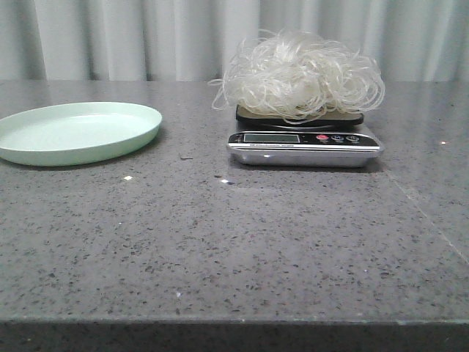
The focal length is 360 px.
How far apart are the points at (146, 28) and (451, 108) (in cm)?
72.0
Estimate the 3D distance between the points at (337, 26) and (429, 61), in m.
0.20
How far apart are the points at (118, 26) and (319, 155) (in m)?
0.58
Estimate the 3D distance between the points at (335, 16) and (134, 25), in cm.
42.9
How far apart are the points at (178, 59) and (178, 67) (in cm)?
1.7
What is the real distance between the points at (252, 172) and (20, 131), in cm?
29.1
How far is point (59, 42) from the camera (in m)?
0.74
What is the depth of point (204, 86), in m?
0.80
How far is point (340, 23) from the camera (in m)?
0.79
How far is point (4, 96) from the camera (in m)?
0.78
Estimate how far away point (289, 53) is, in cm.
38.6
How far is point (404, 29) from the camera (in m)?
0.79
